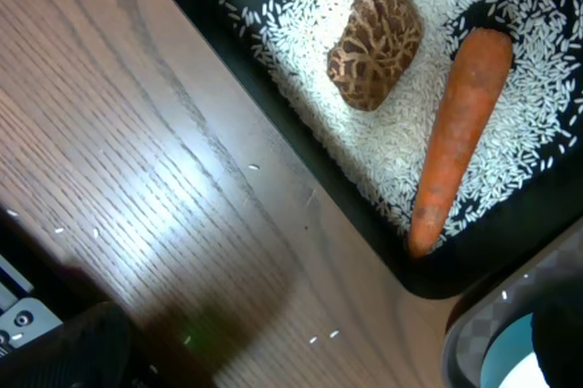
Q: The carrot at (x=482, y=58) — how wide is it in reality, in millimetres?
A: 24 mm
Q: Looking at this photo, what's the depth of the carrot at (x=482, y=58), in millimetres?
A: 221 mm
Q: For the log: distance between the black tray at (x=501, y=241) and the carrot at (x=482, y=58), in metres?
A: 0.110 m
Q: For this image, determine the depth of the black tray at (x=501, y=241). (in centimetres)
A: 25.9 cm
